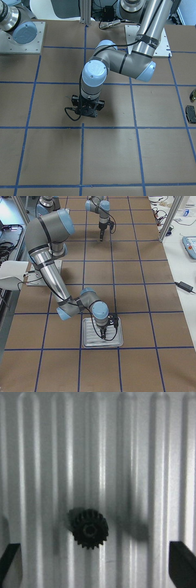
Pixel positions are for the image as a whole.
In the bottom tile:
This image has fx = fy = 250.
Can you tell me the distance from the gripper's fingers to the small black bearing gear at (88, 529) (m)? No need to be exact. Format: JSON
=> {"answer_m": 0.02}
